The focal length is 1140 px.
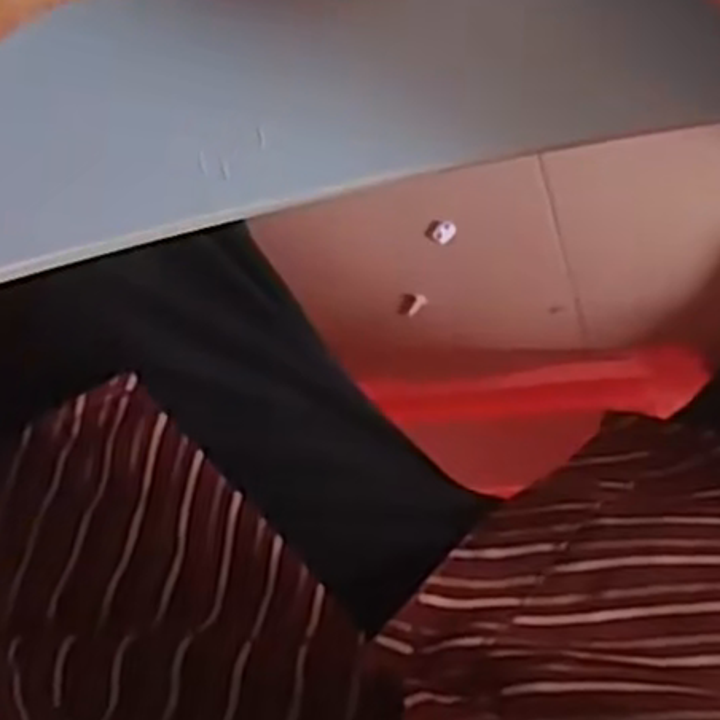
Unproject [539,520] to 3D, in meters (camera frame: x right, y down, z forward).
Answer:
(0.068, 0.059, 0.441)

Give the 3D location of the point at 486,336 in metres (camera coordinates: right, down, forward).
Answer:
(0.109, -0.021, 0.980)

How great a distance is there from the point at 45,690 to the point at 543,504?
192mm

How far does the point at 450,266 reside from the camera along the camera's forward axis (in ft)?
3.171

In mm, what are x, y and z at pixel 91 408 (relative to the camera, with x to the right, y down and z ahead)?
(-107, 18, 469)

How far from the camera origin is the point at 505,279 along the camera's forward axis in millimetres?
968

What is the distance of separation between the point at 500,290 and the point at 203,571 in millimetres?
582

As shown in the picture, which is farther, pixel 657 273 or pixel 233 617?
pixel 657 273

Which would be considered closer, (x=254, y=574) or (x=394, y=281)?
(x=254, y=574)

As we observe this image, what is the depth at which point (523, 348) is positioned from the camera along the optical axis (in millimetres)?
978

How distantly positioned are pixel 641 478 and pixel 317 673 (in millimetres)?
152

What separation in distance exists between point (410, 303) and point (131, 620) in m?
0.572

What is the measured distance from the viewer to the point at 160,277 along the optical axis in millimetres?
515

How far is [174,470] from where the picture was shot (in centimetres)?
45.1

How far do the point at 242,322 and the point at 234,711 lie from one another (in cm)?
17.4

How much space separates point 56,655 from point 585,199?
0.642m

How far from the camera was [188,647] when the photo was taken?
41.9cm

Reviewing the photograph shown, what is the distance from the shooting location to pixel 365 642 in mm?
403

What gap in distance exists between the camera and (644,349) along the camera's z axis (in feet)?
3.135

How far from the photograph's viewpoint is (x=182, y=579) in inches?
17.08
